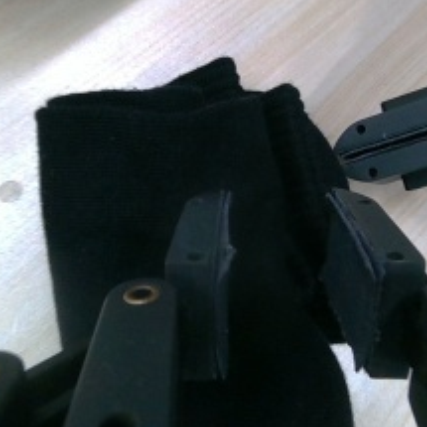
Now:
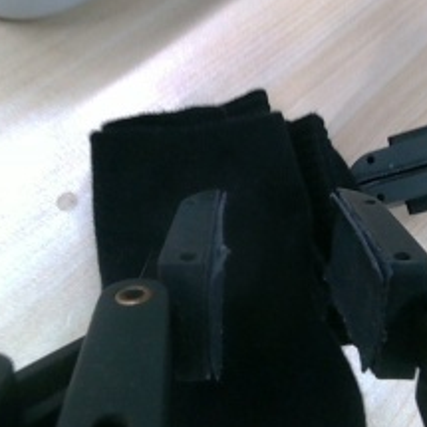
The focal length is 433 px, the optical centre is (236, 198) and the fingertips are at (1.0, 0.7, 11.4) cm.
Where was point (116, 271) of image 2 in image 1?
[75, 268]
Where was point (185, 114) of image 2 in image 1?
[151, 93]
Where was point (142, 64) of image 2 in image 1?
[93, 32]
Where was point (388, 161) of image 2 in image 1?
[381, 130]
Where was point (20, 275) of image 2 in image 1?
out of view
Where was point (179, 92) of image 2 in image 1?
[138, 63]
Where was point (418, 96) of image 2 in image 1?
[412, 60]
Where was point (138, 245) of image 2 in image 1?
[104, 239]
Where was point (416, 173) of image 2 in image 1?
[412, 143]
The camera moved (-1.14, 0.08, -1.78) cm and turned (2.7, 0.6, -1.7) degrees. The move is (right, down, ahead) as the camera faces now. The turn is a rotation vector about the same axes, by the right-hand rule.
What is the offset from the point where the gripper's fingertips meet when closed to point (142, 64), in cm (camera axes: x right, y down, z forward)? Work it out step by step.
Match in image 1: (93, 32)
Lens distortion: small
Corrected for the turn = (93, 32) rotated by (-2.7, -0.6, 1.7) degrees = (95, 50)
Disparity in x = 95 - 142 = -47 px
Pixels from centre = 95 - 236 = -141 px
Depth = (focal length * move right - pixels from centre * move ahead) / disparity = (433 * (-1.14) - (-141) * (-1.78)) / (-47) = (-493.62 - 250.98) / (-47) = -744.6 / (-47) = 15.8 cm
Right of the camera = (x - centre x) * depth / focal length = (142 - 236) * 15.8 / 433 = -3.4 cm
Down from the camera = (y - centre y) * depth / focal length = (64 - 198) * 15.8 / 433 = -4.9 cm
Offset = (right, down, depth) - fingertips = (-3.4, -4.9, 15.8) - (1.0, 0.7, 11.4) = (-4.4, -5.6, 4.4) cm
Between the fingers? no
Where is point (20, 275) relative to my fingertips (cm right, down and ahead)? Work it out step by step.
Match in image 1: out of view, so can't triangulate
Depth ≈ 13.2 cm
Right of the camera = (x - centre x) * depth / focal length = (20 - 236) * 13.2 / 433 = -6.6 cm
Down from the camera = (y - centre y) * depth / focal length = (275 - 198) * 13.2 / 433 = 2.3 cm
Offset = (right, down, depth) - fingertips = (-6.6, 2.3, 13.2) - (1.0, 0.7, 11.4) = (-7.6, 1.6, 1.8) cm
Between the fingers? no
